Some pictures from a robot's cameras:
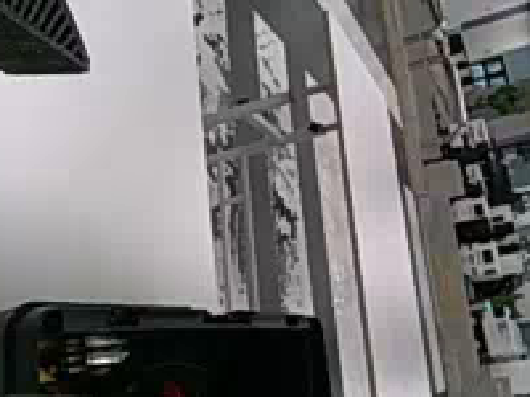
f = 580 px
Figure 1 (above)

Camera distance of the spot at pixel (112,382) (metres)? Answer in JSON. {"result_m": 0.46}
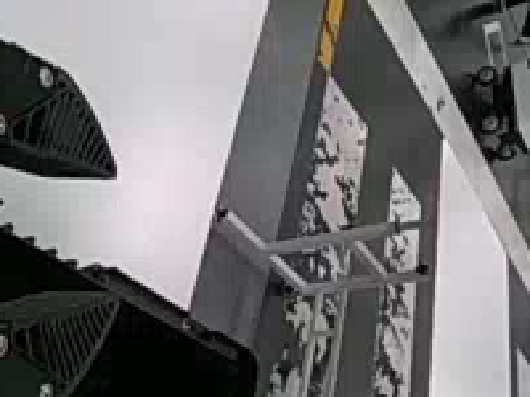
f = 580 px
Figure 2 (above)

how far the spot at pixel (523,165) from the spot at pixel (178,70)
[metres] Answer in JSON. {"result_m": 6.29}
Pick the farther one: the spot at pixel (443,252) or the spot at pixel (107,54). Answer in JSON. {"result": "spot at pixel (443,252)"}
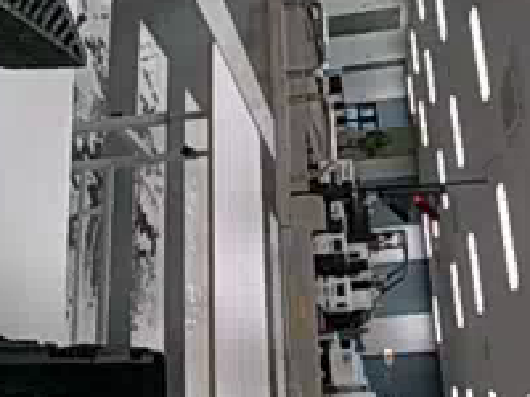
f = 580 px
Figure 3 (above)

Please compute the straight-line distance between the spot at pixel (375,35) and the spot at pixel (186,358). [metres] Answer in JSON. {"result_m": 6.45}
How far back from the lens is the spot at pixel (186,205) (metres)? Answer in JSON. {"result_m": 3.52}
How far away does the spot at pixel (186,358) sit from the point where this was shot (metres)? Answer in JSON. {"result_m": 3.26}
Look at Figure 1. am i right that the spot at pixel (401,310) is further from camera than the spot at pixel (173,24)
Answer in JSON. {"result": true}
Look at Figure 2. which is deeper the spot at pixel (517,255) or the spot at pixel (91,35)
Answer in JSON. {"result": "spot at pixel (517,255)"}
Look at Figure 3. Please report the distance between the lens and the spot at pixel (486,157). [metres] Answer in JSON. {"result_m": 6.83}
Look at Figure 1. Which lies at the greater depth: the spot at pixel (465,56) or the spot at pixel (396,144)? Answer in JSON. {"result": "spot at pixel (465,56)"}
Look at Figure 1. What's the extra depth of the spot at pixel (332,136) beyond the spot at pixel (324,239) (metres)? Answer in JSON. {"result_m": 0.60}
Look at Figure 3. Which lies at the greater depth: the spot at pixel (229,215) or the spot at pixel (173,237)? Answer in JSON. {"result": "spot at pixel (173,237)"}
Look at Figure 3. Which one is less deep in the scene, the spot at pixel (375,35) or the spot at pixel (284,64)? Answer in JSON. {"result": "spot at pixel (284,64)"}
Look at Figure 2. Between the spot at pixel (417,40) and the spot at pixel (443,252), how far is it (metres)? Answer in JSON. {"result_m": 2.87}
